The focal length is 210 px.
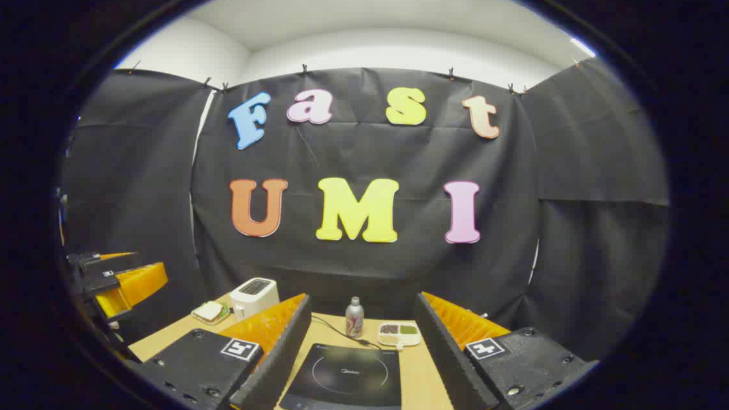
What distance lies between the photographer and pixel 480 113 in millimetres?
897

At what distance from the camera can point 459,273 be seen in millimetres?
823

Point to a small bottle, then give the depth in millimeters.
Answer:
(354, 317), 616 millimeters

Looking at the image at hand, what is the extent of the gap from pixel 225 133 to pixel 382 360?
4.829 feet

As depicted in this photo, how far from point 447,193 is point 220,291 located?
1.366 metres

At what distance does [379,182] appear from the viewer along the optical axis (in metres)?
0.927

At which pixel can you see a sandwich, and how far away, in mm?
(210,311), 565 mm

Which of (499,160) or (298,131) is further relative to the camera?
(298,131)

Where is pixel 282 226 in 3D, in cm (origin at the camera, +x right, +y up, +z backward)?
(-38.7, -11.2, -93.2)

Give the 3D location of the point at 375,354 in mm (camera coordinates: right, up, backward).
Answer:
(36, -511, -477)

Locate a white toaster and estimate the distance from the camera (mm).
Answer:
(256,295), 622 mm

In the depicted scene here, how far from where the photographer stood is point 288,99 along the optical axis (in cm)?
101.7

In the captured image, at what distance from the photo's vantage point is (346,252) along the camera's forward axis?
905 mm

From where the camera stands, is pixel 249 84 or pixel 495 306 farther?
pixel 249 84

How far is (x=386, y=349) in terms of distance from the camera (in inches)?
21.65

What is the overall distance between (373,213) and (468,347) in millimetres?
852

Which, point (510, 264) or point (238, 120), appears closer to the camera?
point (510, 264)

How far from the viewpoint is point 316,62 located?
1089 mm

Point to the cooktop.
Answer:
(345,381)

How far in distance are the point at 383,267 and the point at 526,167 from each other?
91.6 centimetres

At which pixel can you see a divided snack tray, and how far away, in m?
(398,333), 0.635 m

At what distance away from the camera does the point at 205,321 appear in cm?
51.3
